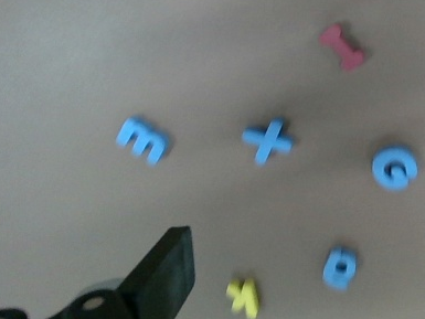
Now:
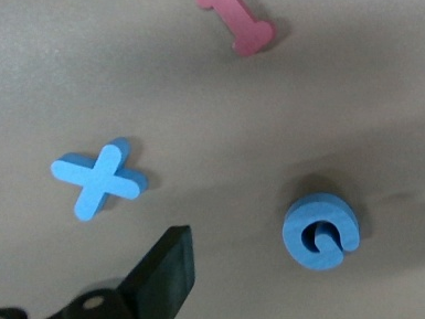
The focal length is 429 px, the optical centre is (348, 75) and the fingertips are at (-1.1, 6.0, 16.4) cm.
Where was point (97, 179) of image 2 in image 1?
[267, 141]
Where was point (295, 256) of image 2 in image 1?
[380, 182]
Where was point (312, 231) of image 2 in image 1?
[389, 166]
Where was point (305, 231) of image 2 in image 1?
[385, 167]
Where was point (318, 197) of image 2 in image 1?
[392, 147]
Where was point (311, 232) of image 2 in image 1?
[389, 167]
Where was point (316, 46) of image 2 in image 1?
[387, 62]
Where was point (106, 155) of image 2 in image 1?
[272, 126]
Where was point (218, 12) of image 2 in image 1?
[331, 47]
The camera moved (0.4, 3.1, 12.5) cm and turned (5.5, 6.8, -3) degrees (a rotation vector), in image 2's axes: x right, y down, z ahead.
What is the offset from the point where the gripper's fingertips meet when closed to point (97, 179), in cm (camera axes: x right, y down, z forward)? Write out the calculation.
In image 1: (267, 141)
Lens distortion: small
With the camera's turn undone = (267, 141) rotated by (-5.5, -6.8, 3) degrees = (206, 181)
Parallax in x = 206 - 97 = 109 px
Pixels from centre = 206 - 348 = -142 px
Depth = (focal length × move right - pixels from centre × move ahead) / parallax = (429 × 0.4 - (-142) × 12.5) / 109 = (171.6 - (-1775)) / 109 = 1946.6 / 109 = 17.9 cm
Right of the camera = (x - centre x) × depth / focal length = (97 - 348) × 17.9 / 429 = -10.5 cm
Down from the camera = (y - centre y) × depth / focal length = (179 - 75) × 17.9 / 429 = 4.3 cm
From the fingertips = (right, down, depth) - fingertips = (-10.5, 4.3, 17.9) - (-1.1, 6.0, 16.4) = (-9.4, -1.7, 1.5) cm
Between the fingers? no
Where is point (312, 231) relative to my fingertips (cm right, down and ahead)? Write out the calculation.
In image 1: (389, 166)
Lens distortion: small
With the camera's turn undone = (389, 166) rotated by (-5.5, -6.8, 3) degrees = (332, 210)
Parallax in y = 210 - 231 = -21 px
Pixels from centre = 210 - 75 = 135 px
Depth = (focal length × move down - pixels from centre × move ahead) / parallax = (429 × 3.1 - 135 × 12.5) / (-21) = (1329.9 - 1687.5) / (-21) = -357.6 / (-21) = 17.0 cm
Right of the camera = (x - centre x) × depth / focal length = (312 - 348) × 17.0 / 429 = -1.4 cm
Down from the camera = (y - centre y) × depth / focal length = (231 - 75) × 17.0 / 429 = 6.2 cm
From the fingertips = (right, down, depth) - fingertips = (-1.4, 6.2, 17.0) - (-1.1, 6.0, 16.4) = (-0.3, 0.2, 0.6) cm
Between the fingers? maybe
